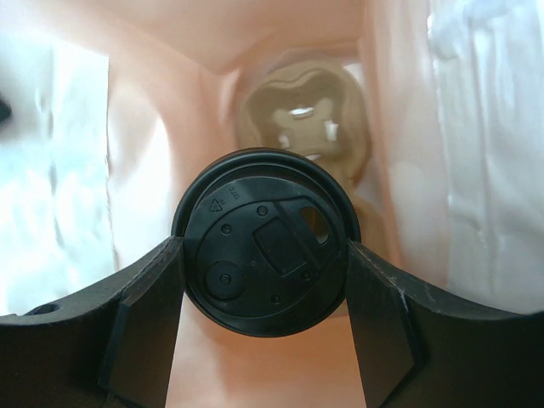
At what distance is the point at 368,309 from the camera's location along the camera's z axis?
4.36 inches

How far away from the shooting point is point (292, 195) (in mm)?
135

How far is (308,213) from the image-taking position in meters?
0.137

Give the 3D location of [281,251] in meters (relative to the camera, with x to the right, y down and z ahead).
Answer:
(0.004, 0.019, 0.138)

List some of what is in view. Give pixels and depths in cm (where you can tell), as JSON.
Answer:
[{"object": "round black lid", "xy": [265, 242], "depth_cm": 13.8}, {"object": "brown moulded cup carrier", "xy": [306, 119]}]

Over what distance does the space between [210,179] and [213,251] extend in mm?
30

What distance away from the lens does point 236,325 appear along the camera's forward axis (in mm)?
140

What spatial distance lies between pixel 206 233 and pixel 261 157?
39mm

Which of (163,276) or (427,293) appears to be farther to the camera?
(163,276)

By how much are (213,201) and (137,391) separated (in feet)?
0.231

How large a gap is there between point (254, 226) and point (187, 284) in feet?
0.124

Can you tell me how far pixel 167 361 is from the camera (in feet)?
0.381

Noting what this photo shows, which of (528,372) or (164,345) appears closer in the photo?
(528,372)

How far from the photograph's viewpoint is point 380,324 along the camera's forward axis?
9.9cm

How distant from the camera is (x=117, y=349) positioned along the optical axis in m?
0.078

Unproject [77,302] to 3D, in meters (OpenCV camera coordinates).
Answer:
(-0.046, 0.023, 0.078)

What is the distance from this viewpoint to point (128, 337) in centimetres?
8.4

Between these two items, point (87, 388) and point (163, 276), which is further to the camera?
point (163, 276)
